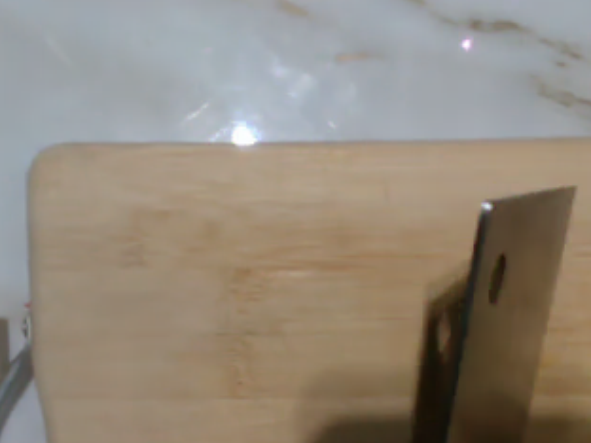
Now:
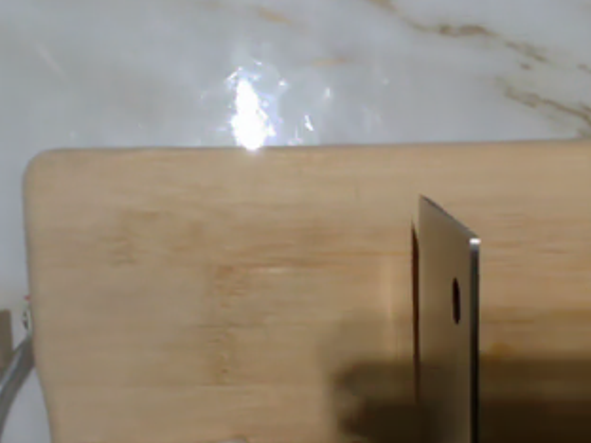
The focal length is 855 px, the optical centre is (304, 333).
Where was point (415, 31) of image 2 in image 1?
[443, 26]
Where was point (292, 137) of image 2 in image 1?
[313, 133]
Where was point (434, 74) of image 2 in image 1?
[463, 71]
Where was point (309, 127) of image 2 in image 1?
[330, 124]
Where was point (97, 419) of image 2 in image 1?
[100, 435]
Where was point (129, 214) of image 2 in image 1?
[140, 213]
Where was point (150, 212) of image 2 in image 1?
[162, 211]
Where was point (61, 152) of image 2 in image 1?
[67, 145]
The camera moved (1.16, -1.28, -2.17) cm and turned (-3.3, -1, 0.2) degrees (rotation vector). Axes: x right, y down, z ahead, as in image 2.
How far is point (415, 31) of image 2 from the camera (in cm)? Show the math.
Match in image 1: (443, 26)
Lens distortion: small
With the camera's turn undone = (443, 26) rotated by (3.3, 1, -0.2) degrees = (461, -32)
Shift in y = -32 − 31 = -63 px
Pixels from centre = -32 − 333 = -365 px
Depth = (focal length × move down − pixels from centre × move ahead) ÷ shift = (855 × (-1.28) − (-365) × (-2.17)) ÷ (-63) = (-1094.4 − 792.05) ÷ (-63) = -1886.45 ÷ (-63) = 29.9 cm
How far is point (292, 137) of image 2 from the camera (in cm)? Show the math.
Match in image 1: (313, 133)
Lens distortion: small
With the camera's turn undone = (313, 133) rotated by (3.3, 1, -0.2) degrees = (327, 80)
Shift in y = 80 − 137 = -57 px
Pixels from centre = 80 − 333 = -253 px
Depth = (focal length × move down − pixels from centre × move ahead) ÷ shift = (855 × (-1.28) − (-253) × (-2.17)) ÷ (-57) = (-1094.4 − 549.01) ÷ (-57) = -1643.41 ÷ (-57) = 28.8 cm
